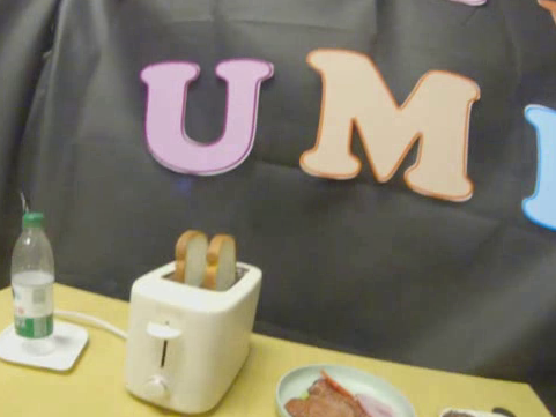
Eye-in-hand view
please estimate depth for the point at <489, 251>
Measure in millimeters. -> Approximately 674 mm.
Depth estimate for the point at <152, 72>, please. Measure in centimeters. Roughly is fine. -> The point at <152, 72> sits about 76 cm away.
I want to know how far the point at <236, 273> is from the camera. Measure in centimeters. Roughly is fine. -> 54 cm, roughly.
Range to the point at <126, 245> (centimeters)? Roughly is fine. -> I'd say 79 cm.
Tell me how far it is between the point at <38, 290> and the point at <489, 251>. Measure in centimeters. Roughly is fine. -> Around 79 cm, point to point.
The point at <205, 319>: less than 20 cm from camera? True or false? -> false
